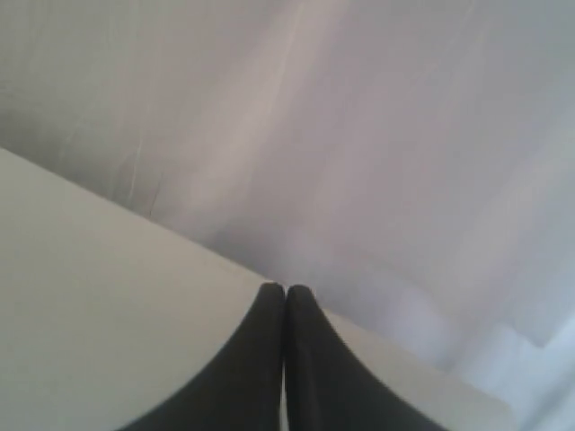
| depth to point (145,264) (m) | 0.630 |
| depth to point (383,392) (m) | 0.071 |
| depth to point (253,202) (m) | 0.634 |
| depth to point (565,65) (m) | 0.478 |
| depth to point (209,81) (m) | 0.555 |
| depth to point (486,308) (m) | 0.613 |
